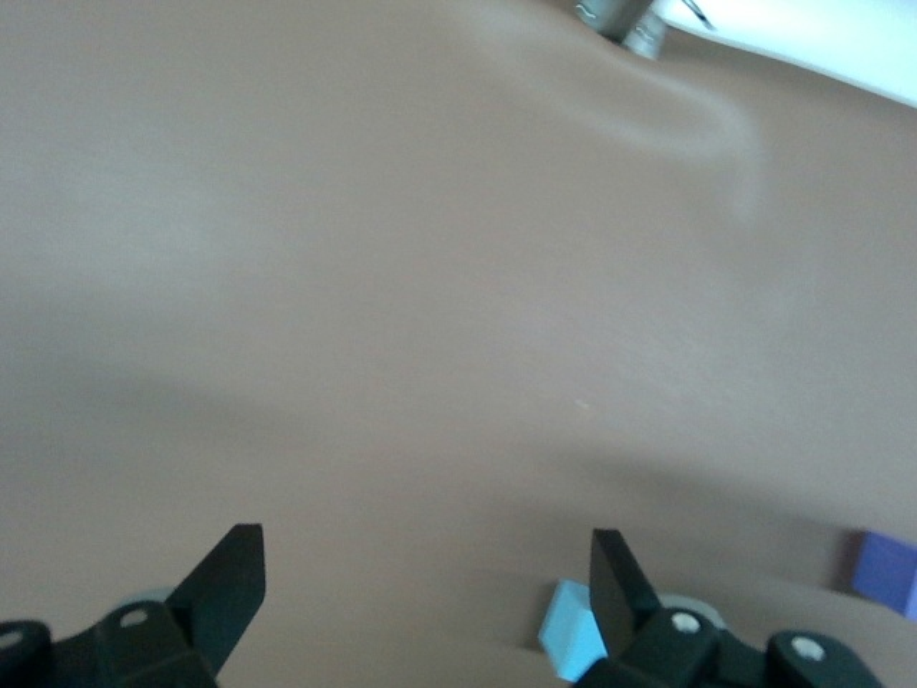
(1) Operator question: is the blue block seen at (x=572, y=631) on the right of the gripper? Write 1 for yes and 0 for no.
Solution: 1
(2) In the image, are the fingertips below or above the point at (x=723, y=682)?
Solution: above
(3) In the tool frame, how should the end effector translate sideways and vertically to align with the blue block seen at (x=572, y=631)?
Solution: right by 9.9 cm; down by 19.2 cm
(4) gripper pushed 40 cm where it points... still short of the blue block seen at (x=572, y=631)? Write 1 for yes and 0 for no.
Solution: 0
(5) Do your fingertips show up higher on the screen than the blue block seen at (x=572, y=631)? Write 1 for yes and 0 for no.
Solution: 1
